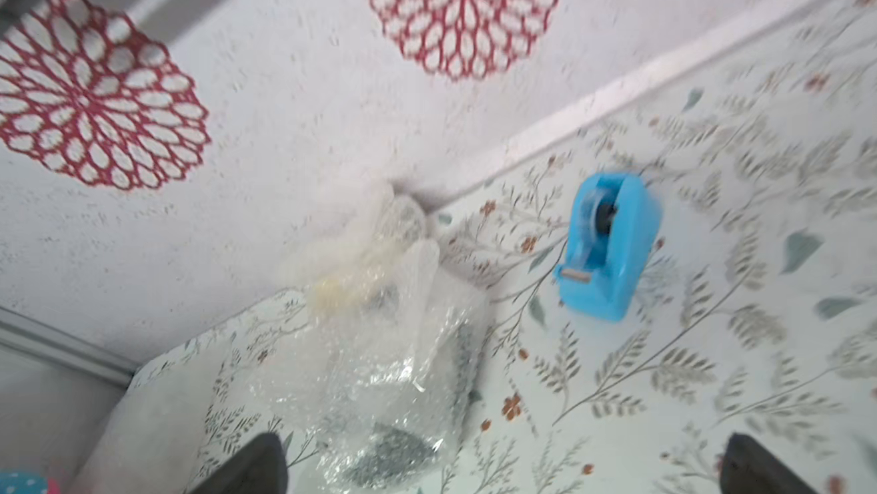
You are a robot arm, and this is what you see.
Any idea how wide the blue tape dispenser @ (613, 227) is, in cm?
about 6.1 cm

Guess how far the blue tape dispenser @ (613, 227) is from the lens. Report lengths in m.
about 0.327 m

